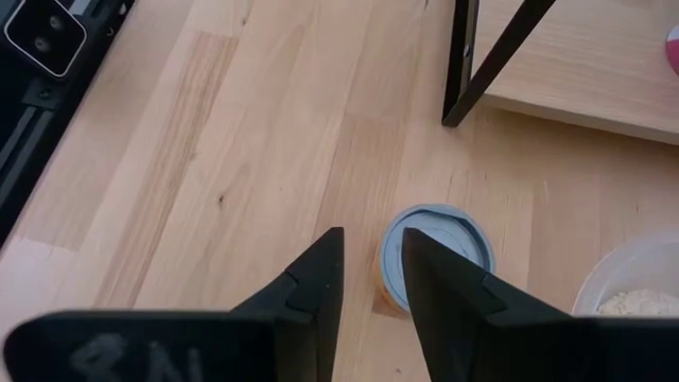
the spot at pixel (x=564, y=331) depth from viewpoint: 0.042 m
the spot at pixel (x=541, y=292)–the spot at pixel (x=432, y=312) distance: 0.178 m
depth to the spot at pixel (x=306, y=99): 0.254 m
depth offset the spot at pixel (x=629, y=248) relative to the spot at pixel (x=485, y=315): 0.124 m
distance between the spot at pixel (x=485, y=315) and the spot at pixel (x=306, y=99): 0.219 m
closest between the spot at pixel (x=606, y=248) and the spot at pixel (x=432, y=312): the spot at pixel (x=432, y=312)
